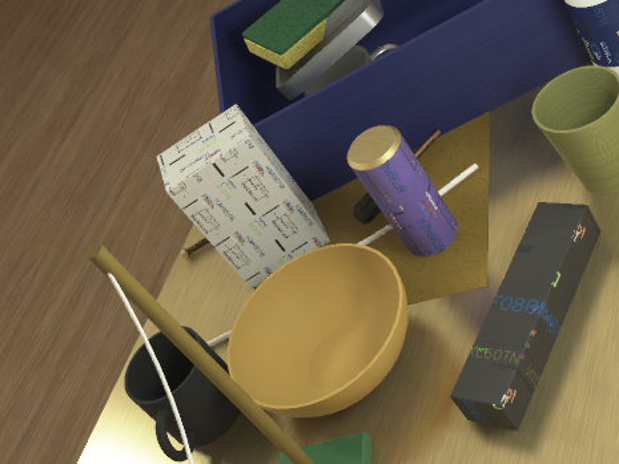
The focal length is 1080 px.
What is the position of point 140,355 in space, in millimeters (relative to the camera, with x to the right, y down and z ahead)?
(-161, 118, 1028)

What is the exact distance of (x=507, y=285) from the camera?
907 mm

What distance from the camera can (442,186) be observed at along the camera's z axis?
1.080 metres

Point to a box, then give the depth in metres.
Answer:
(241, 197), 1.049 metres

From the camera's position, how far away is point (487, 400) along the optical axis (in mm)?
843

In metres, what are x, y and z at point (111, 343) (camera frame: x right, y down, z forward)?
(-0.488, 0.275, 2.646)

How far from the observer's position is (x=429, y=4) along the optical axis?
1.293m

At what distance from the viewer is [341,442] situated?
0.918 meters

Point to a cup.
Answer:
[597,144]

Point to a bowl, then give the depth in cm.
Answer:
(320,331), 102.6 cm

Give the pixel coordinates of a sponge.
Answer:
(293, 24)

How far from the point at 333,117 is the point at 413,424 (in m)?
0.341

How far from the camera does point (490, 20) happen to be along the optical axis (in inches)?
41.22

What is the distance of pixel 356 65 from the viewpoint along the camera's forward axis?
1.183 metres

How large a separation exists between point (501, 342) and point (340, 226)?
290 mm

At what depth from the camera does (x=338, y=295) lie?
3.369ft

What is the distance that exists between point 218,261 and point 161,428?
0.267m

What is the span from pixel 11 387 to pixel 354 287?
1.927 metres

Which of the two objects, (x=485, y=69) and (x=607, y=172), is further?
(x=485, y=69)
